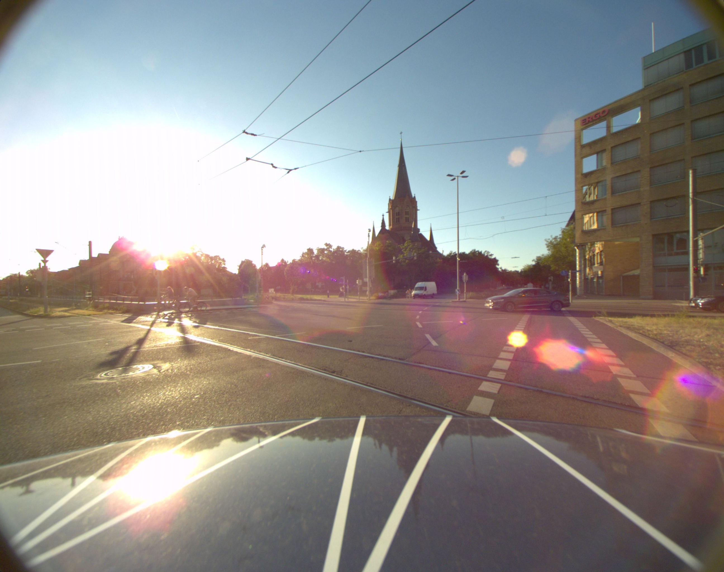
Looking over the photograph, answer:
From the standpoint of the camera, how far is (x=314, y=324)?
37.3ft

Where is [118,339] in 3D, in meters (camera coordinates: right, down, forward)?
(-8.61, 1.79, 8.92)

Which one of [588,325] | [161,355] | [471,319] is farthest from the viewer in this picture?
[471,319]

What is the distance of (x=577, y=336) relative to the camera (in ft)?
25.6

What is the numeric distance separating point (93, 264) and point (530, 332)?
41367mm

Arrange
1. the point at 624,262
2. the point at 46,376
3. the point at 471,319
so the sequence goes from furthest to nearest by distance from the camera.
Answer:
the point at 624,262 > the point at 471,319 > the point at 46,376

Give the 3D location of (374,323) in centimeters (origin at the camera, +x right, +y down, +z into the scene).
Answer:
(48, 156, 1133)

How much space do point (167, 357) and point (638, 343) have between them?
480 inches

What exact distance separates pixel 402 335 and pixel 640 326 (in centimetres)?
884

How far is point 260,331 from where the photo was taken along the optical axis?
32.7 ft

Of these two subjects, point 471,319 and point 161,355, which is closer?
point 161,355

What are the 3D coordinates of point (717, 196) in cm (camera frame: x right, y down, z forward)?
(3279, -858, 2358)

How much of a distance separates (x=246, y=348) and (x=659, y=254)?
41.6 metres

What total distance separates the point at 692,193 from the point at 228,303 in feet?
140

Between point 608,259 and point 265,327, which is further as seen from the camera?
point 608,259

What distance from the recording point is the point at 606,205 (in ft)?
96.5

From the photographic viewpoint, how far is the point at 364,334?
8.82 metres

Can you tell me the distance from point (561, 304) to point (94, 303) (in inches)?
1688

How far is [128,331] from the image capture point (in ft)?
34.8

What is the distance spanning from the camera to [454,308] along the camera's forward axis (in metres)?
19.9

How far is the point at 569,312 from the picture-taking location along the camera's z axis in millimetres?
15541

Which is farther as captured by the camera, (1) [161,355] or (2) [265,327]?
(2) [265,327]

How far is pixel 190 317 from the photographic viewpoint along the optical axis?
15391 mm
